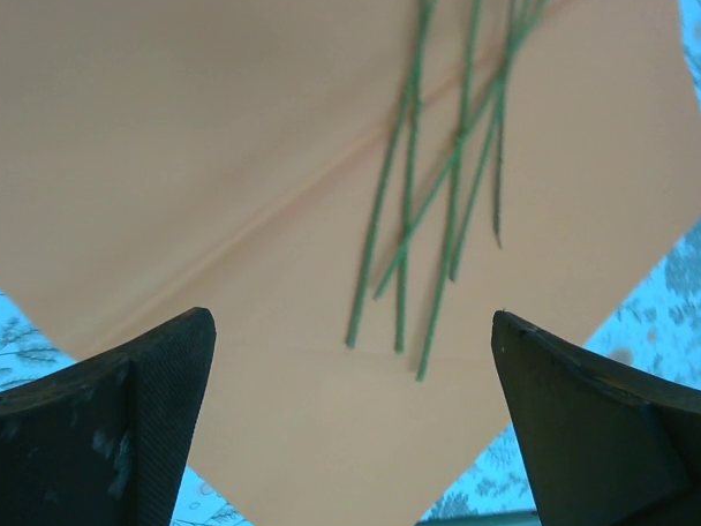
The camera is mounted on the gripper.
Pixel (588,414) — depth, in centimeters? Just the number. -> 9
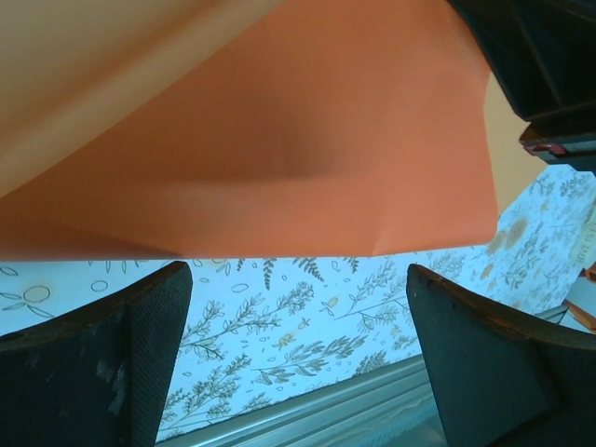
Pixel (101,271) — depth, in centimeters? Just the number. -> 16
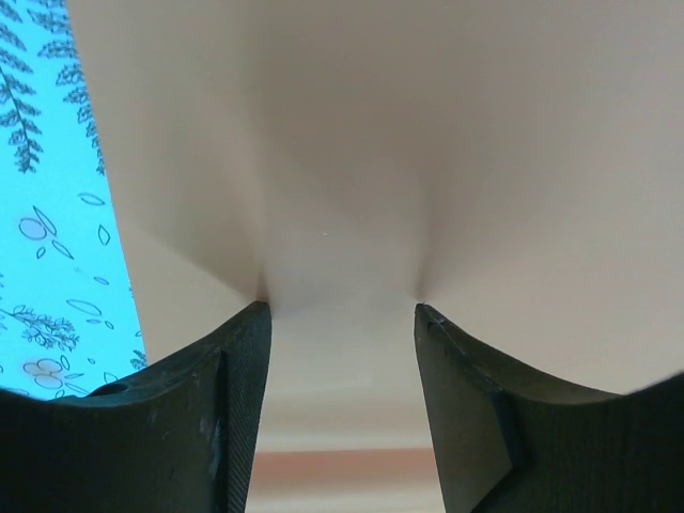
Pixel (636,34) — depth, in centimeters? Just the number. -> 11
